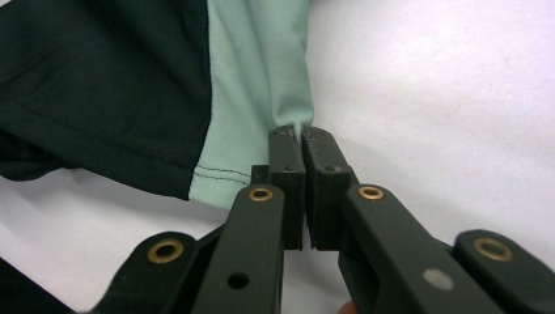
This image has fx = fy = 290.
Measured from the camera, point x=522, y=64 is 12 cm away.
The actual distance between point x=282, y=131 and point x=388, y=147 is close to 4 cm.
The estimated depth of the black panel located at x=98, y=85 from the camera is 14 cm.
Looking through the camera, point x=118, y=158 is about 12 cm away.
The depth of the mint-green fabric located at x=251, y=79 minus the depth of point x=187, y=244 comes out to 7 cm.
From the viewpoint of this photo, point x=388, y=147 is 11 cm away.
The camera is separated from point x=282, y=131 by 10 cm.
The distance between the lens and point x=111, y=216 is 14 cm.
